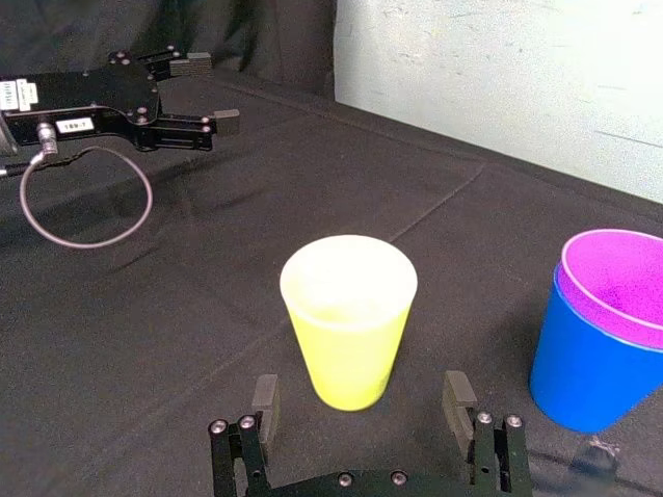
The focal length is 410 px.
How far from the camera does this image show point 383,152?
0.477 m

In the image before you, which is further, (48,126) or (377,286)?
(48,126)

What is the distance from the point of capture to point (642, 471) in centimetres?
19.7

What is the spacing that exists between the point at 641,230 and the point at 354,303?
11.07 inches

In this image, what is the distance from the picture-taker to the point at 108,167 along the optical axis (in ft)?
1.536

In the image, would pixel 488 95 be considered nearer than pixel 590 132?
No

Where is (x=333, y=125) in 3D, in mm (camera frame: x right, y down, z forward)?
(2, -163, 546)

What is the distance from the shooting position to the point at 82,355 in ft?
0.869

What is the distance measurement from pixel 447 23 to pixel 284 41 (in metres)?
0.304

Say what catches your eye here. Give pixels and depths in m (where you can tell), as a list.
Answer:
- yellow-green cup (349,318)
- purple cup (617,278): 0.207 m
- blue cup (586,367): 0.179 m

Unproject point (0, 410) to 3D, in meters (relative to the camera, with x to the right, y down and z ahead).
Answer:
(-0.192, 0.094, 0.236)

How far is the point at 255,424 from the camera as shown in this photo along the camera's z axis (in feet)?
0.490

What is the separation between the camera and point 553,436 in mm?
212

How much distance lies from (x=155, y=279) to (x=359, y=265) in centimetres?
18.5

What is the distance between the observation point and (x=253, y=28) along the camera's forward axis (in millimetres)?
777

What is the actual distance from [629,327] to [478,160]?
1.076 feet

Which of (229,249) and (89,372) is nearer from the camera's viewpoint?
(89,372)

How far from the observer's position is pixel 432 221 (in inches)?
14.47
